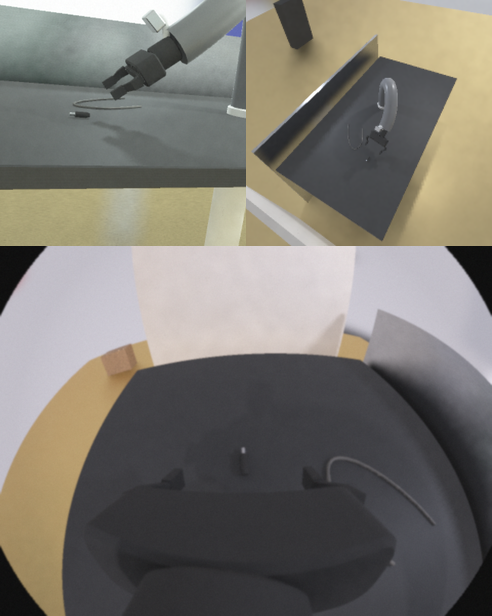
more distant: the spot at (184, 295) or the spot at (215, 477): The spot at (184, 295)
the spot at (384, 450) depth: 21.8 cm
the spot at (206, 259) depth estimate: 32.1 cm
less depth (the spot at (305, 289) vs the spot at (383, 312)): The spot at (383, 312)
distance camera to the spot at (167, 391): 32.8 cm
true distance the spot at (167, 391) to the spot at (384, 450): 43.7 cm
